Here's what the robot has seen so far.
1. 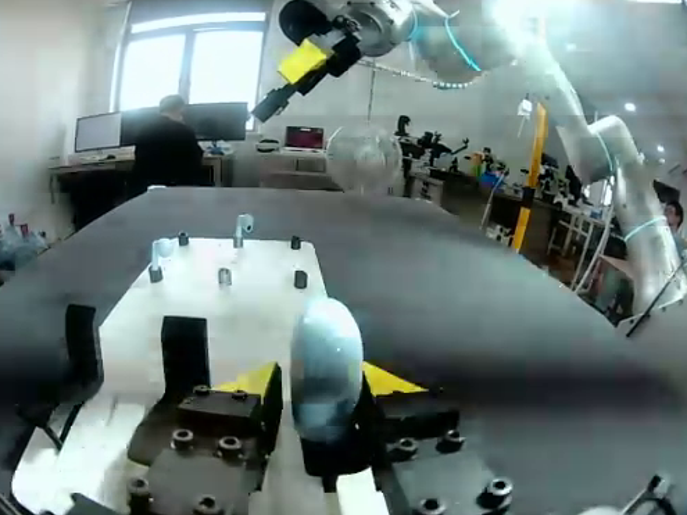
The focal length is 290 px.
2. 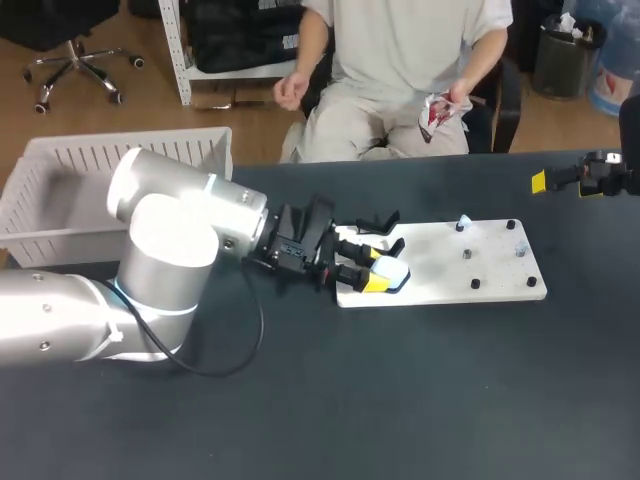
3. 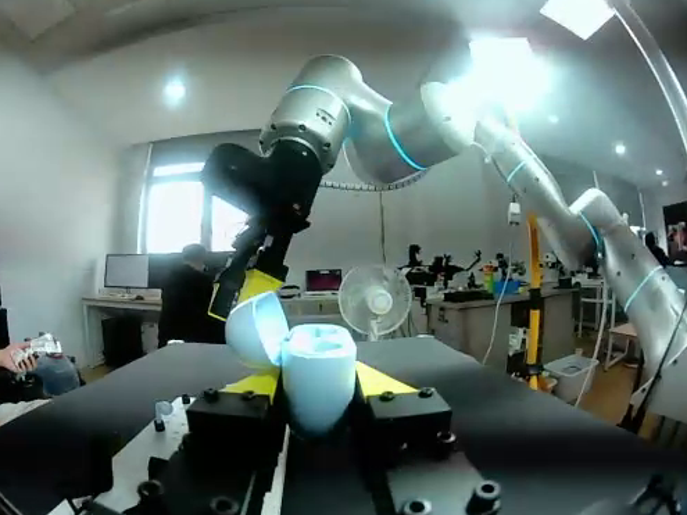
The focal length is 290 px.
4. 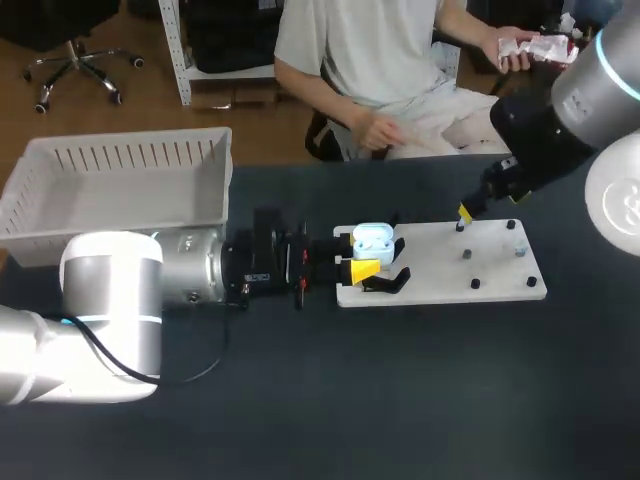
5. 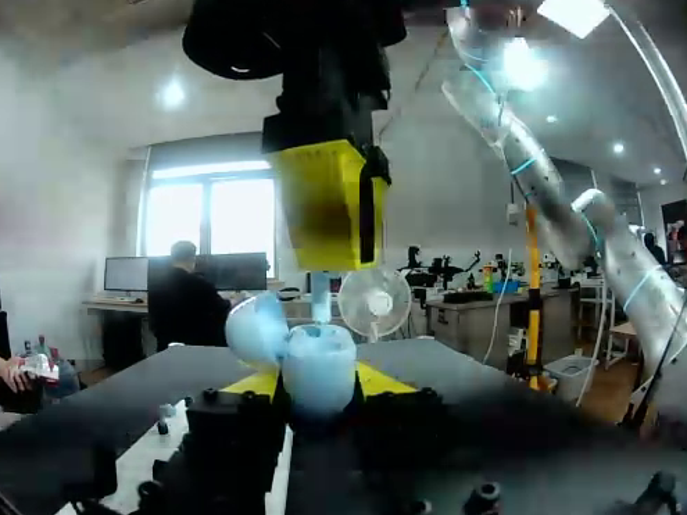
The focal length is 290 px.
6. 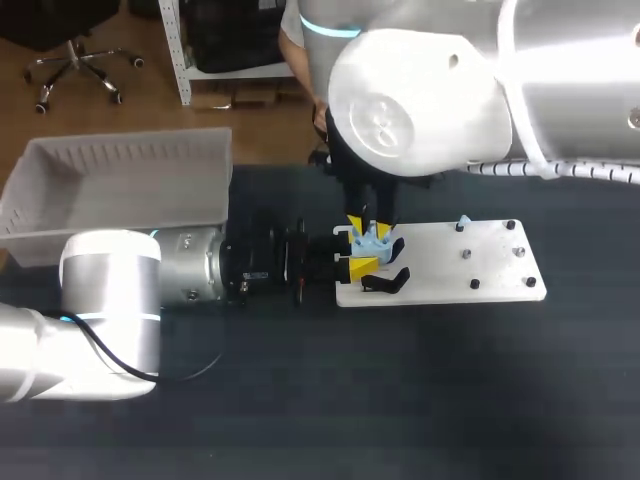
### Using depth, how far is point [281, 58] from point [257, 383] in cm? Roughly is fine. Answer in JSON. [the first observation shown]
{"value_cm": 288}

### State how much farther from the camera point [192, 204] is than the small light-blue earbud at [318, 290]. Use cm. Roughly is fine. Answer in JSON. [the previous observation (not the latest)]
{"value_cm": 272}

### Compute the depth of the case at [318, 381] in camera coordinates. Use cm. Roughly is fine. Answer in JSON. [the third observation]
{"value_cm": 10}

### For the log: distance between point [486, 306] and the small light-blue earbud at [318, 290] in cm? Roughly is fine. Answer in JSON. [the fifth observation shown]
{"value_cm": 161}

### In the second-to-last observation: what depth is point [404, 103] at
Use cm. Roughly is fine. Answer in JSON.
{"value_cm": 258}

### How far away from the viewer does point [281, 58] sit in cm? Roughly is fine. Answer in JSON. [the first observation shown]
{"value_cm": 221}

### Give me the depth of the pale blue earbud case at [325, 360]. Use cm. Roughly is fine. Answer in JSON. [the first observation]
{"value_cm": 9}

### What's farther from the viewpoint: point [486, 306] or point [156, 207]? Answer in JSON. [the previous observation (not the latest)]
{"value": "point [156, 207]"}

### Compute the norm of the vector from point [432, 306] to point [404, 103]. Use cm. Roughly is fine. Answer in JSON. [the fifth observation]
{"value_cm": 201}

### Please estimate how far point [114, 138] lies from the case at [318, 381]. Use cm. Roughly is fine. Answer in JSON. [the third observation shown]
{"value_cm": 358}

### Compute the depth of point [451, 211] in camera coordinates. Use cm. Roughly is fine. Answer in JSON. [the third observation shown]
{"value_cm": 295}

